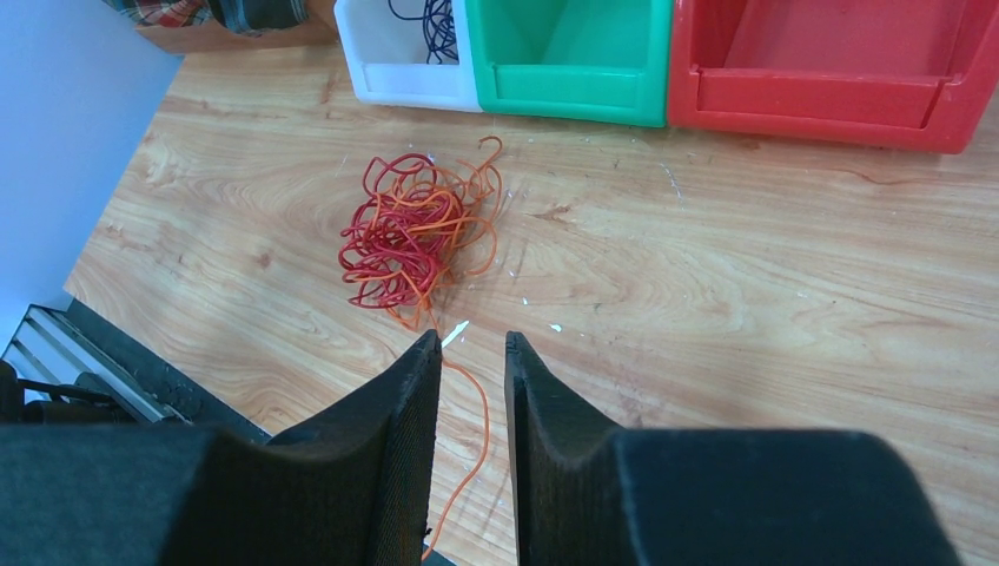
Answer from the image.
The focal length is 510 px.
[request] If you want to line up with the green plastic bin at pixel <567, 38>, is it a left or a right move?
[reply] right
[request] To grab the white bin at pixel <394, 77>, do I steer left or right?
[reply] left
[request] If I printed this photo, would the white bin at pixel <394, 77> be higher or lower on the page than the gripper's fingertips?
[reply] higher
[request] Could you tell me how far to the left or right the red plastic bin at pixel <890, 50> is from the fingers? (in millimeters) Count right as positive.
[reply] 200
